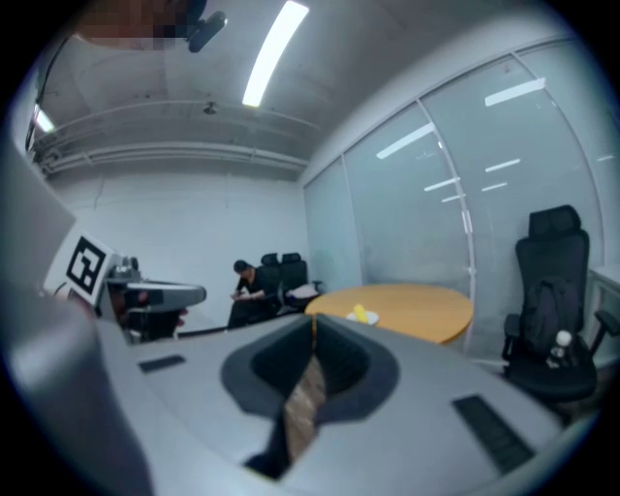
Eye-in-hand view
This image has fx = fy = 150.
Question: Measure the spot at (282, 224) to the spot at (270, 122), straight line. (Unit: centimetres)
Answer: 189 centimeters

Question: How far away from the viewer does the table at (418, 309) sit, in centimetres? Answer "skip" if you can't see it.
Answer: 64 centimeters

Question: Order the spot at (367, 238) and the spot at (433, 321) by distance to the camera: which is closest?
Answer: The spot at (433, 321)

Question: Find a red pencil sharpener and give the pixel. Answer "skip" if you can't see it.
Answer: skip

